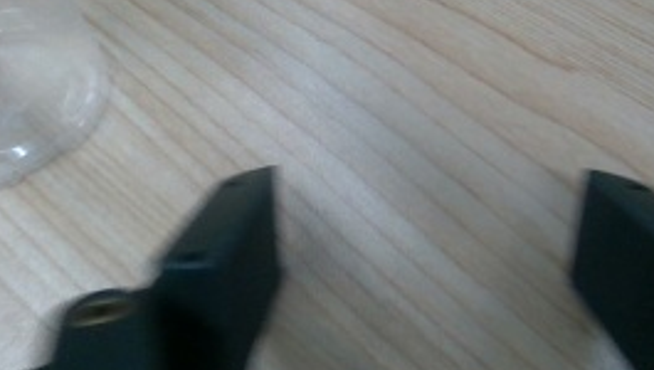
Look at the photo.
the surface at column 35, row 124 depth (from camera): 131 millimetres
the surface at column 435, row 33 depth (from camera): 135 millimetres
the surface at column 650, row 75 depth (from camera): 124 millimetres
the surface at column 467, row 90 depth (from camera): 126 millimetres
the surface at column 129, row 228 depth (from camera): 117 millimetres
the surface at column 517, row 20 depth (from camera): 135 millimetres
